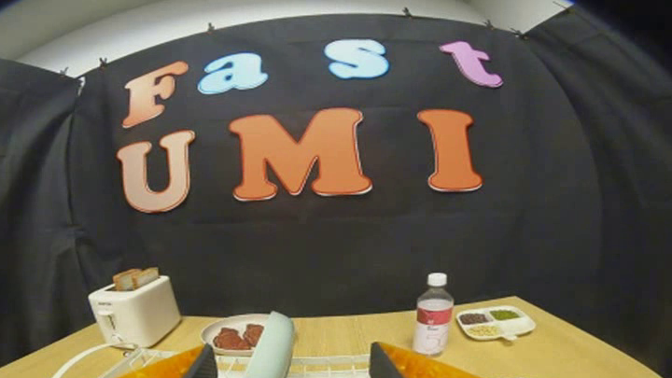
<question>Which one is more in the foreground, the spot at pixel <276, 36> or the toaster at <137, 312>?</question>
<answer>The toaster at <137, 312></answer>
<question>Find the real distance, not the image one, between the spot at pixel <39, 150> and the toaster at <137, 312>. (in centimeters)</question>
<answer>Around 79.2 centimeters</answer>
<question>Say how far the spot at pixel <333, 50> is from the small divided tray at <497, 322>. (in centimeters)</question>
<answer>Around 88.9 centimeters</answer>
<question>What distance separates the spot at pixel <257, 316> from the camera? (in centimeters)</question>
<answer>Around 62.8 centimeters</answer>
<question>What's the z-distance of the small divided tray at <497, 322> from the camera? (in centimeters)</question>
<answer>Around 52.5 centimeters</answer>
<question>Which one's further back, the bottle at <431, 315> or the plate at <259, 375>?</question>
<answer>The bottle</answer>
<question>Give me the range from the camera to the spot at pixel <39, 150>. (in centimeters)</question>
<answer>Around 66.2 centimeters</answer>
